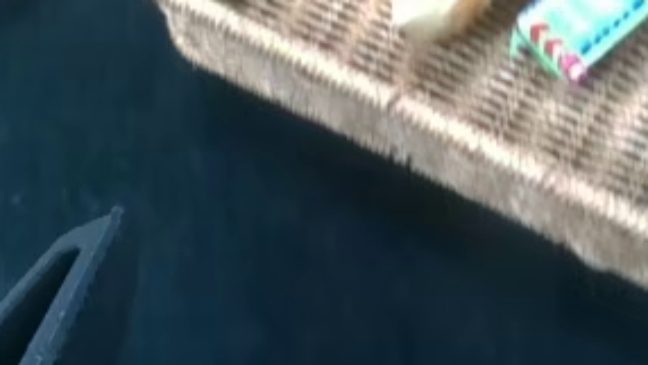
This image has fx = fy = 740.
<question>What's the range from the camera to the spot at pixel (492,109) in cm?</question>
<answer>~30.2 cm</answer>
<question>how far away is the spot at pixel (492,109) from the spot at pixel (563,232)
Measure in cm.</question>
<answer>~6.2 cm</answer>
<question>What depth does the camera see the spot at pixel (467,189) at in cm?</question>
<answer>~28.7 cm</answer>
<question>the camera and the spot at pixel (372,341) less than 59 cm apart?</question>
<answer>yep</answer>
